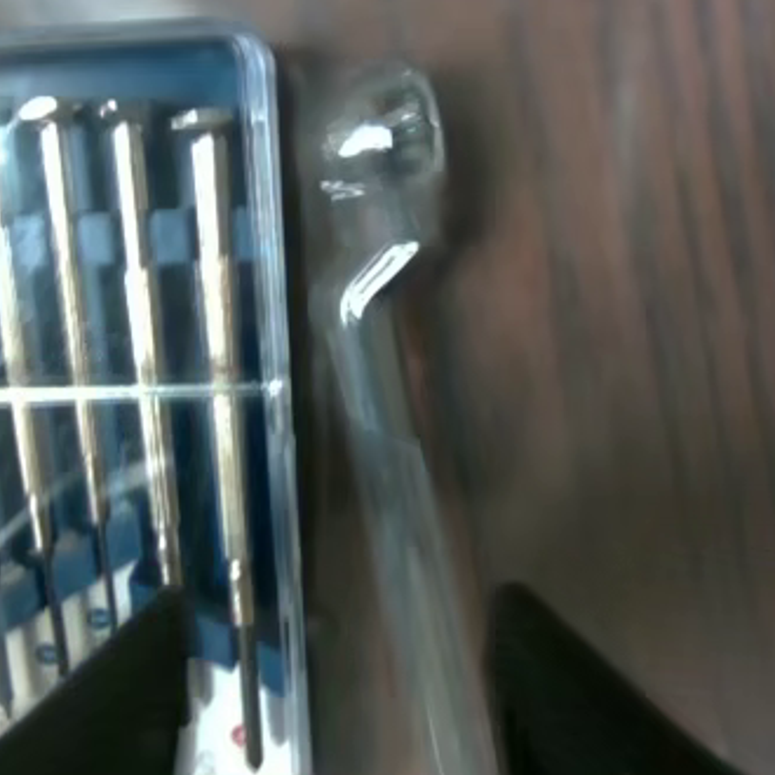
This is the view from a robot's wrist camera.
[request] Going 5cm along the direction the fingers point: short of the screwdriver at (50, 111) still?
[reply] no
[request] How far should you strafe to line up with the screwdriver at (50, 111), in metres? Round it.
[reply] 0.04 to the left
